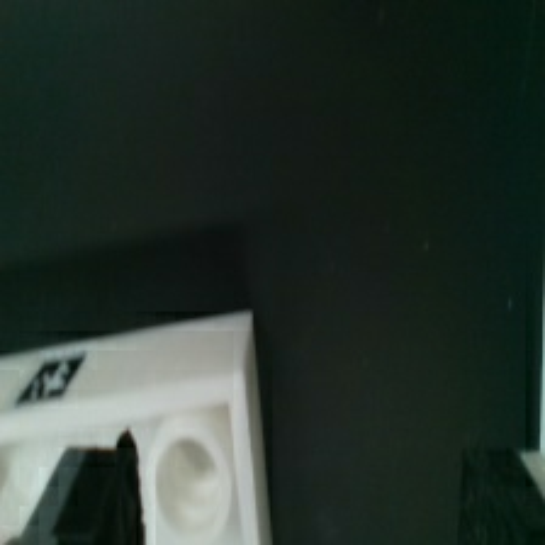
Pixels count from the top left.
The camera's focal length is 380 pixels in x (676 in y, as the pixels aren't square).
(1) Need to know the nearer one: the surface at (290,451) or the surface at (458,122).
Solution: surface at (458,122)
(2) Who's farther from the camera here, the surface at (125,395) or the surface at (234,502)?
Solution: surface at (234,502)
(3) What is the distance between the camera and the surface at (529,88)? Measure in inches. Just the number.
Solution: 5.7
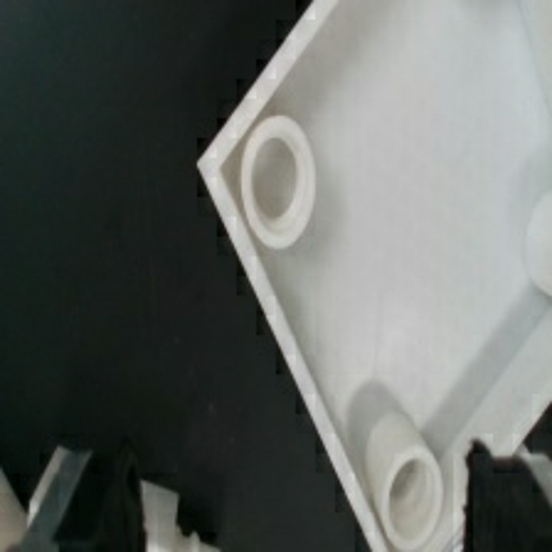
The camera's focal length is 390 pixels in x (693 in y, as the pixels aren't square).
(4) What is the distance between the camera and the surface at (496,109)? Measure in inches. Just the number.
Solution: 8.1
